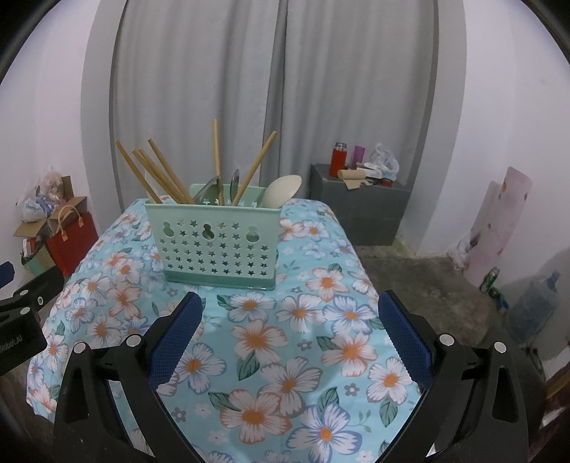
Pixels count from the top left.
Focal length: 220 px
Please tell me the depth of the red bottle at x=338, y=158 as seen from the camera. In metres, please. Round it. Roughly 1.01 m.
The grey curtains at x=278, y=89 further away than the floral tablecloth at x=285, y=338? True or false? True.
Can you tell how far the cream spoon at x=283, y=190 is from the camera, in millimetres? Roughly 255 mm.
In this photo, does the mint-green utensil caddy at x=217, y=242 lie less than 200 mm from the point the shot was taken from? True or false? False.
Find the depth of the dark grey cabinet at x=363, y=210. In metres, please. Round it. Roughly 1.09 m.
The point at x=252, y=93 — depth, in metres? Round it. Roughly 0.89 m.
